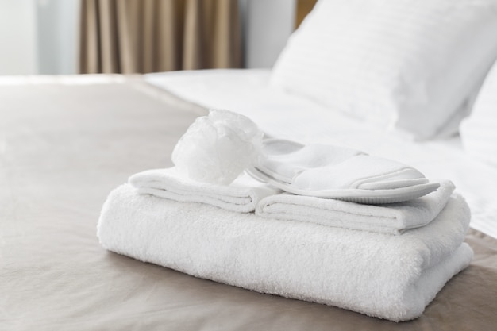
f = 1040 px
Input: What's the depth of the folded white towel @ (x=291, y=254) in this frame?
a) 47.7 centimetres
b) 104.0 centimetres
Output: b
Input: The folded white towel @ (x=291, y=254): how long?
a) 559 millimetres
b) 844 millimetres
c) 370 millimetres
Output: c
